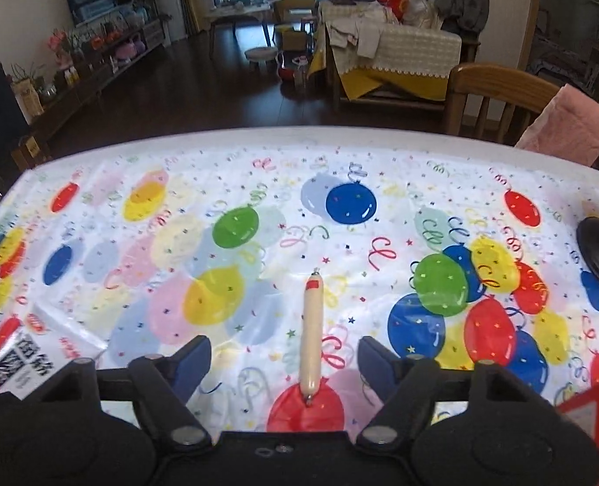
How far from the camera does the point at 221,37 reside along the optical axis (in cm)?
331.0

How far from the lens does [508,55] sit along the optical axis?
137.4cm

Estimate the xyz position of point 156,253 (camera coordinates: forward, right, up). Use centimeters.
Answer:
(24.9, -11.6, -0.7)

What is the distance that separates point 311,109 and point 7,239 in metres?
1.850

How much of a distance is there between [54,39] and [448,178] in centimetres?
324.2

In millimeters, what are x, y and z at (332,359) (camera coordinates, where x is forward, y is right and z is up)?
(189, 20, -70)

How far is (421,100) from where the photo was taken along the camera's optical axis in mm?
1670

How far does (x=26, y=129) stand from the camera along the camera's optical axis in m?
1.523

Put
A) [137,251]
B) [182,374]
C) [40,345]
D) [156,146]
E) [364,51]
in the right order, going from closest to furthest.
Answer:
[182,374] < [40,345] < [137,251] < [156,146] < [364,51]

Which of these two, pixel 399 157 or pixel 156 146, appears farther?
pixel 156 146

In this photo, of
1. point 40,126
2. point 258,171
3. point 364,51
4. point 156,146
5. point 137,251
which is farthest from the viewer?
point 40,126

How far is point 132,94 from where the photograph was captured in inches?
93.01

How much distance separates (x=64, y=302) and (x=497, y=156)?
468mm

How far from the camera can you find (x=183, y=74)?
2537mm

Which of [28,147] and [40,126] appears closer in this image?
[28,147]

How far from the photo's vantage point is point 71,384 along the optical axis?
0.066m

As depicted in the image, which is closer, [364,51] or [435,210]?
[435,210]

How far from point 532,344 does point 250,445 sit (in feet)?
0.732

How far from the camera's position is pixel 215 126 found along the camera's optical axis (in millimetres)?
1815

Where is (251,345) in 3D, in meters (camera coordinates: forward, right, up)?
(0.196, -0.030, -0.064)

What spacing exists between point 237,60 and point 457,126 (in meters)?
2.658

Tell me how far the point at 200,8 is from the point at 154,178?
456.9 centimetres

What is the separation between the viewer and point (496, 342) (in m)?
0.187
